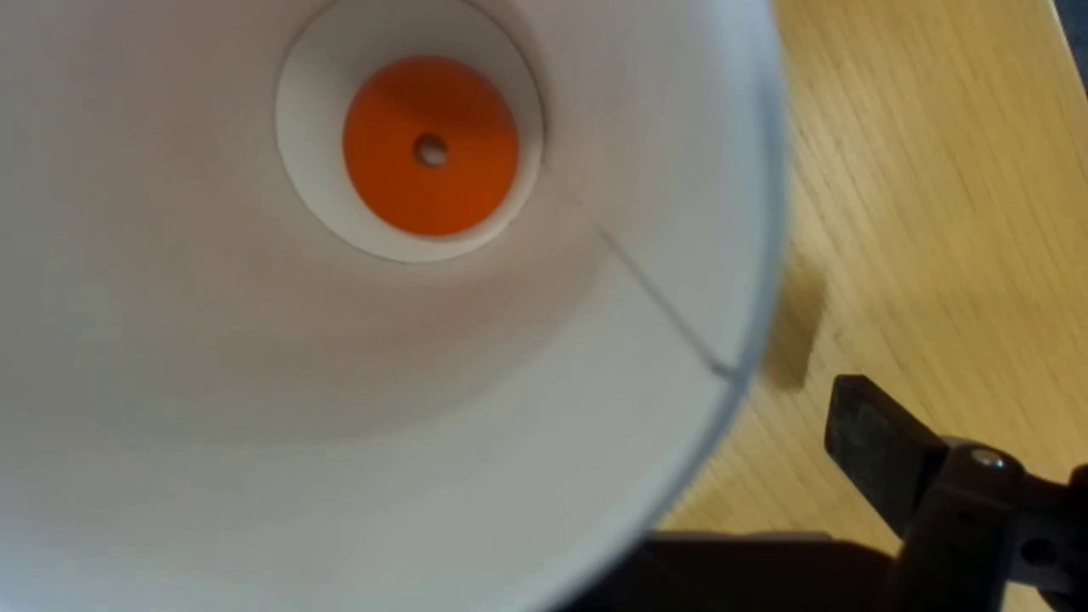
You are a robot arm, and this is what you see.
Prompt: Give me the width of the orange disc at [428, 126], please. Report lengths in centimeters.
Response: 3.8 cm

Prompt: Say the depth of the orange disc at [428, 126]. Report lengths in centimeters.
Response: 13.4 cm

